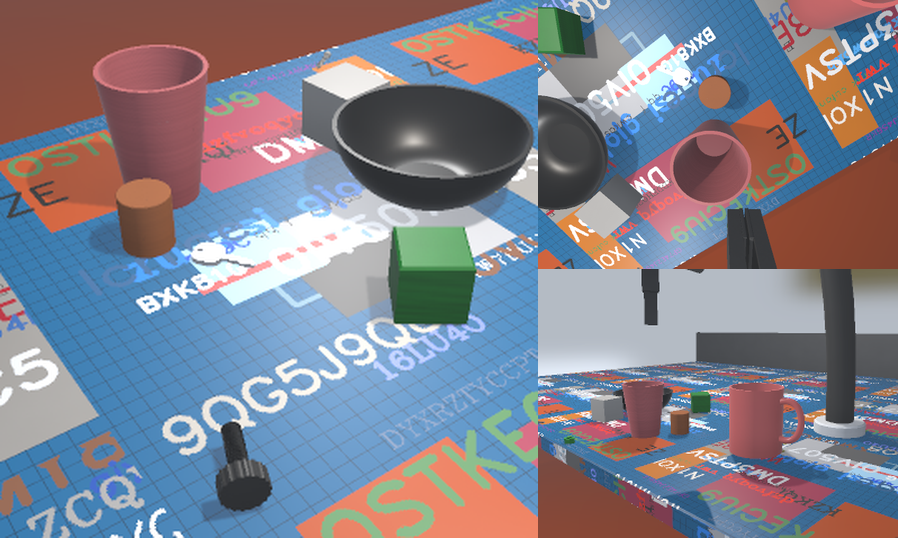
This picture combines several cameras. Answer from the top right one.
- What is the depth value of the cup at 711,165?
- Roughly 27.7 centimeters.
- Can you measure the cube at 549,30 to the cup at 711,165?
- Roughly 21.1 centimeters.
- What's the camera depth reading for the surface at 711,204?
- Roughly 21.7 centimeters.
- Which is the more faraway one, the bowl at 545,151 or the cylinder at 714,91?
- The bowl.
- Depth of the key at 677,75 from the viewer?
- Roughly 27.0 centimeters.
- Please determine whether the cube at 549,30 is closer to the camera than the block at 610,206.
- Yep.
